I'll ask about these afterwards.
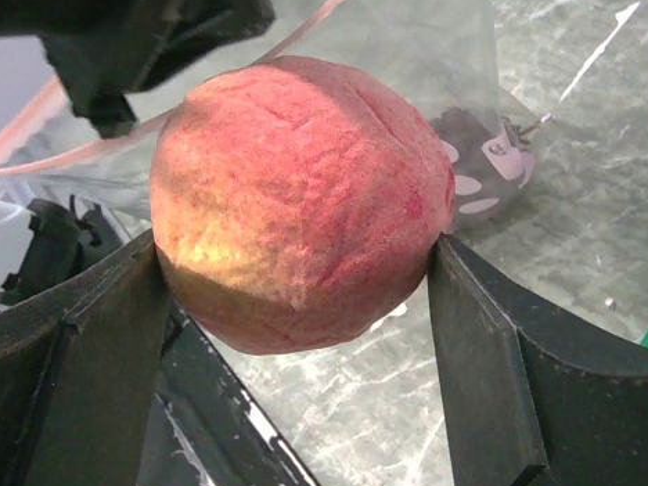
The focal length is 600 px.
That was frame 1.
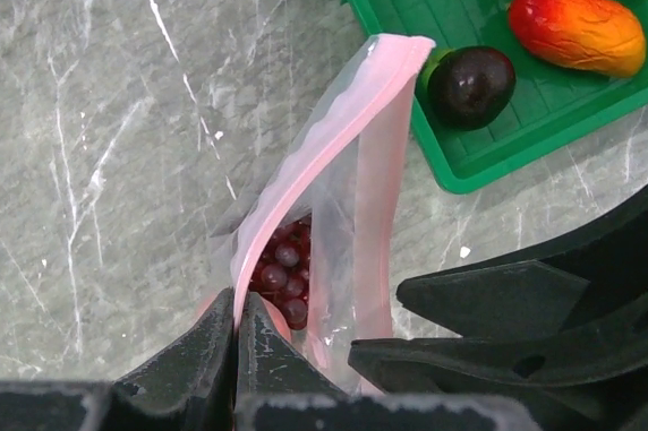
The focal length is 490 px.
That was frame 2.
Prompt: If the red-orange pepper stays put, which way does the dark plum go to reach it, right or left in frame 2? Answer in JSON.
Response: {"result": "right"}

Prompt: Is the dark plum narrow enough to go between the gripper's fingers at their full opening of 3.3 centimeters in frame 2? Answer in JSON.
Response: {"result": false}

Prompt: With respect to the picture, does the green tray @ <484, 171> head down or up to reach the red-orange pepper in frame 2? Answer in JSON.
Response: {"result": "up"}

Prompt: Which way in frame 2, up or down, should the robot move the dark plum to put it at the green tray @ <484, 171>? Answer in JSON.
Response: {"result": "down"}

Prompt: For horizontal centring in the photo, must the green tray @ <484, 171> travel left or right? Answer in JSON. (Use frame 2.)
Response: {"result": "left"}

